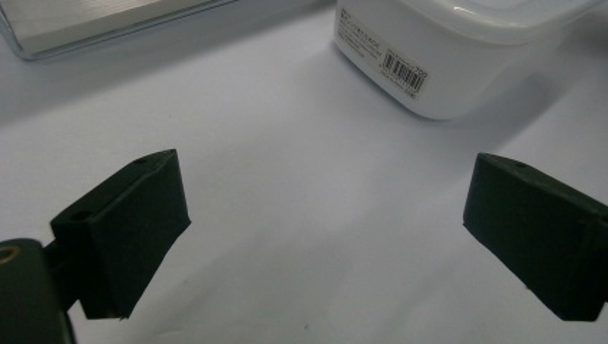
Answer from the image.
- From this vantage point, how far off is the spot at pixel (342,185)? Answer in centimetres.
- 15.1 centimetres or so.
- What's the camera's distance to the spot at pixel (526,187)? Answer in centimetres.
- Around 7.6 centimetres.
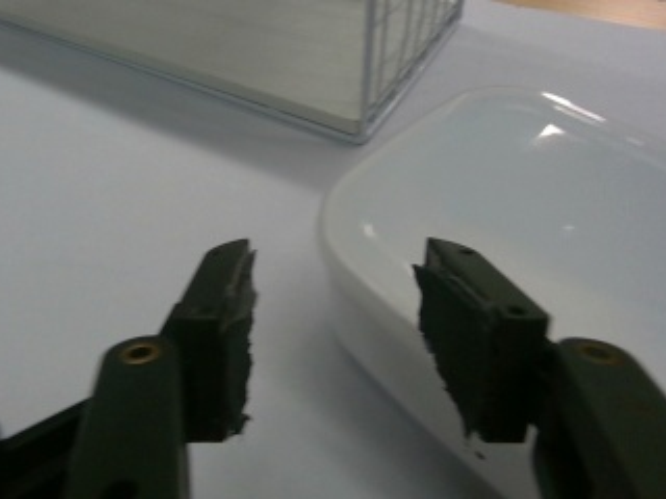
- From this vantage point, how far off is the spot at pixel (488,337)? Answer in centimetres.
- 7.4 centimetres or so.
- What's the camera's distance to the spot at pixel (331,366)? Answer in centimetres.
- Around 18.2 centimetres.
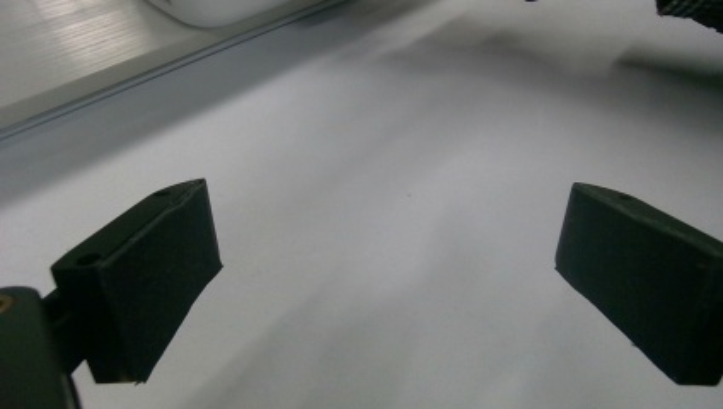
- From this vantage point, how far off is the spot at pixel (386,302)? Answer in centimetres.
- 13.8 centimetres or so.
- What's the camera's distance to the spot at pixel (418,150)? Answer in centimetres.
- Around 18.7 centimetres.
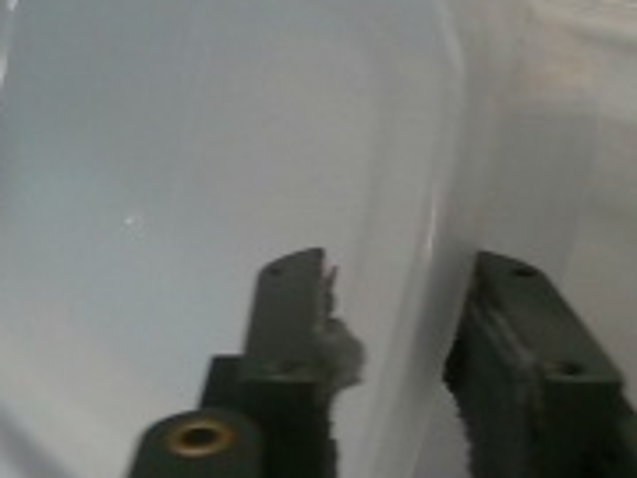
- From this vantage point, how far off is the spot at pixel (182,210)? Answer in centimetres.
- 14.9 centimetres or so.
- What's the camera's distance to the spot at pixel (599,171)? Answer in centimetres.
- Around 20.4 centimetres.
